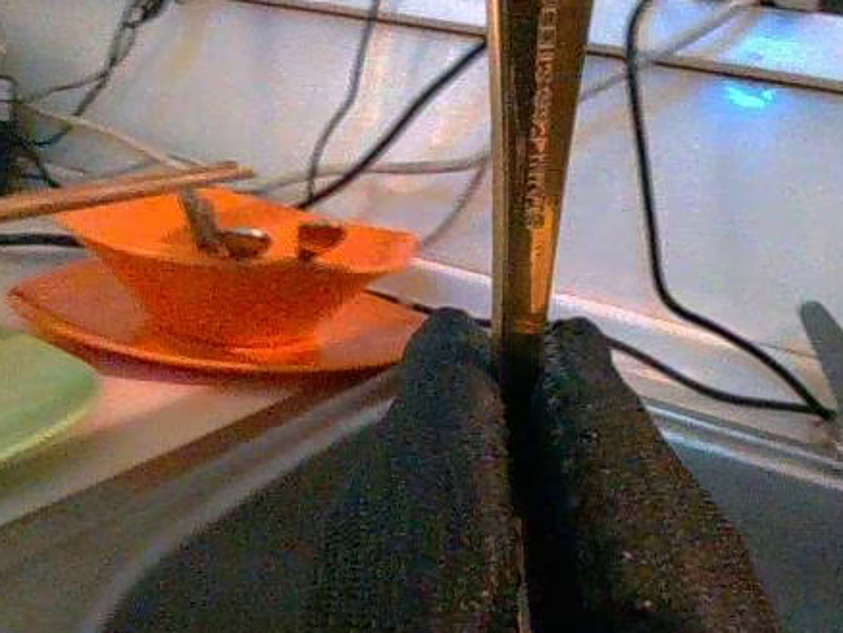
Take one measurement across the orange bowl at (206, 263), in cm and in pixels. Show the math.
True size: about 13.7 cm
Opposite edges: (72, 232), (349, 297)
Size in the image = sqrt((349 - 72)^2 + (297 - 232)^2) = 285 px
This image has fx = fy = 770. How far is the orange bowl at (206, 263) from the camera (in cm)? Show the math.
Depth = focal length * true size / size in the image = 770 * 13.7 / 285 = 37.0 cm
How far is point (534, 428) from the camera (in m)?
0.083
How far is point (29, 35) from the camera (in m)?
0.677
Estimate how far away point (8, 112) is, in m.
0.634
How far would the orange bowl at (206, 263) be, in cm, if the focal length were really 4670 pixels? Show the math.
Depth = focal length * true size / size in the image = 4670 * 13.7 / 285 = 224.5 cm
